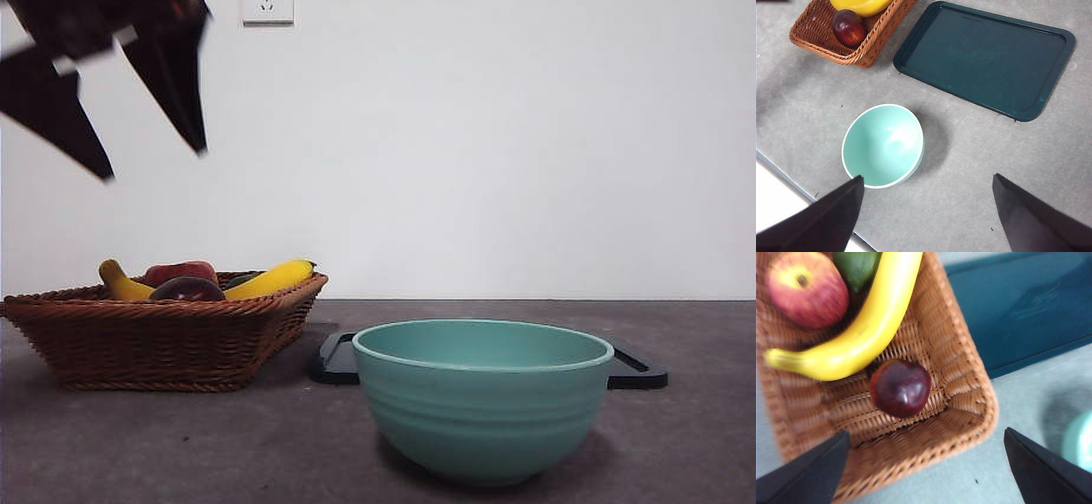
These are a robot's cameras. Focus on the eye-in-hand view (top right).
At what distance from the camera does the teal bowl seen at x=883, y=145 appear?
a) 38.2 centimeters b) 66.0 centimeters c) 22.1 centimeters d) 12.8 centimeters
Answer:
a
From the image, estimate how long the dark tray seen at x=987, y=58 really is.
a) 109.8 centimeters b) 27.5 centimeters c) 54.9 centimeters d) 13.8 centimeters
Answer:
b
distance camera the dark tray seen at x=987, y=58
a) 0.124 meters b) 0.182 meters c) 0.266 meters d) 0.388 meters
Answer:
d
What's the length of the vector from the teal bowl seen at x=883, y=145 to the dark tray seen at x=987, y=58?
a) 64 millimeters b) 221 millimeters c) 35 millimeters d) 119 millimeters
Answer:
b
